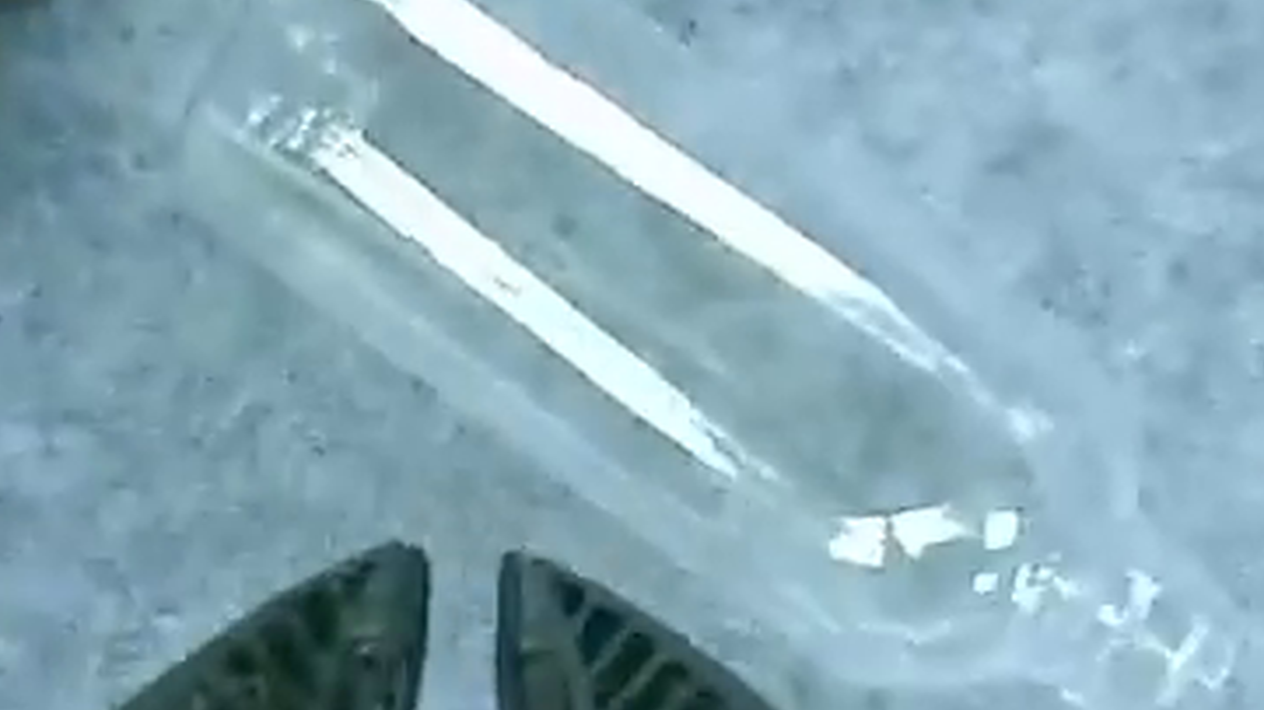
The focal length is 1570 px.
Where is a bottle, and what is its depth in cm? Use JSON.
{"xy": [705, 316], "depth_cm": 17.6}
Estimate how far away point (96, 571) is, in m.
0.17
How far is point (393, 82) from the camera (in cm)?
17.5
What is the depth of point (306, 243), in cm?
17.5
